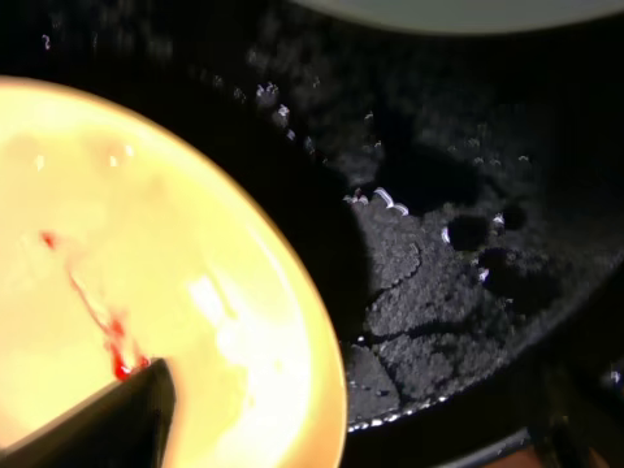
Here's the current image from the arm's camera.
- Euclidean distance to the yellow plate seen at (48, 161) from fingertips: 11 centimetres
